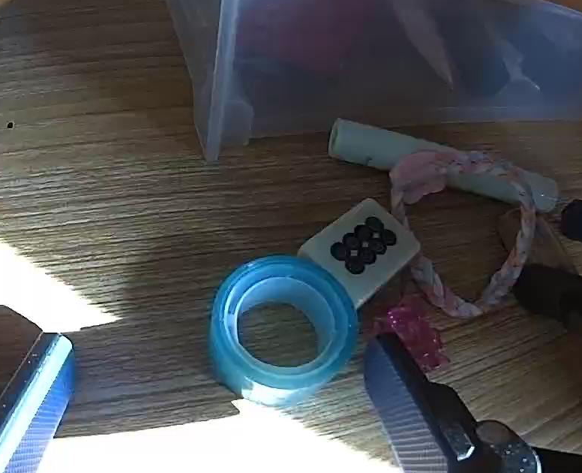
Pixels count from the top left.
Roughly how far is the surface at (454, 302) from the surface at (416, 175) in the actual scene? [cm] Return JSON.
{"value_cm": 4.9}

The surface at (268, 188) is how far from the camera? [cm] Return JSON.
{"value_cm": 16.4}

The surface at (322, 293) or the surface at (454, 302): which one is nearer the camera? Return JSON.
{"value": "surface at (322, 293)"}

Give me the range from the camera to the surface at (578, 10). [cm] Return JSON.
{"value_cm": 23.3}

